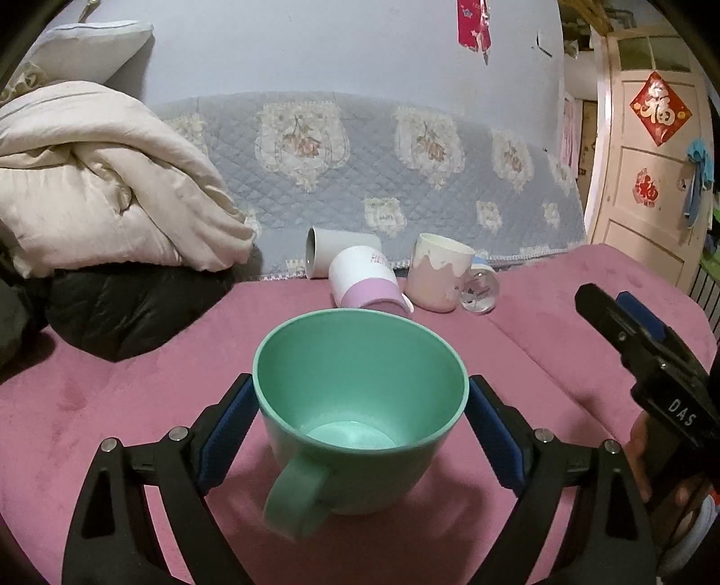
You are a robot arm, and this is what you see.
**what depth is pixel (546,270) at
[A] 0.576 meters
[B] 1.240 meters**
A

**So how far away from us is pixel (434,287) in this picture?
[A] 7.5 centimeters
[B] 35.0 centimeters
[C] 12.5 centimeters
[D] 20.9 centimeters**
B

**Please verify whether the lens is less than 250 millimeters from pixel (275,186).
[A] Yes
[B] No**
B

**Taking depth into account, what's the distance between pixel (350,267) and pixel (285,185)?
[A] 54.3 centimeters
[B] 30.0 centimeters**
B

